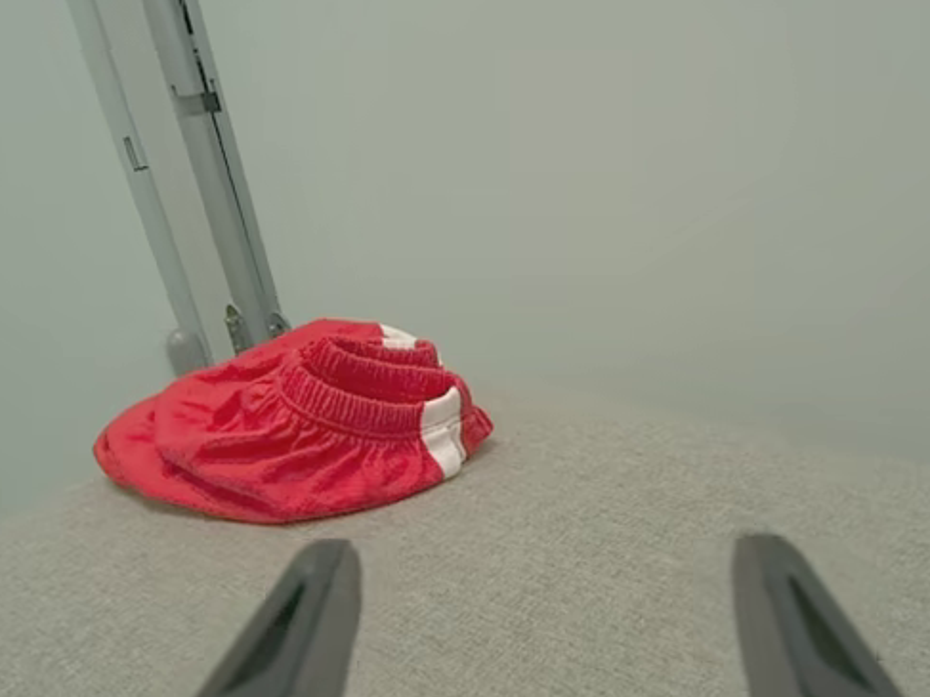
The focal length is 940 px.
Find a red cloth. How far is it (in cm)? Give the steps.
Position in the image: (319, 428)
Endpoints: (153, 498), (447, 370)
Size in pixels = √((447 - 153)² + (498 - 370)²) = 321 px
True size ≈ 15.1 cm
Distance from the camera = focal length × true size / size in pixels = 940 × 15.1 / 321 = 44.2 cm
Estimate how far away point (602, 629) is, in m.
0.313
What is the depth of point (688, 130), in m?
0.712
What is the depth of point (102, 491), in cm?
49.6
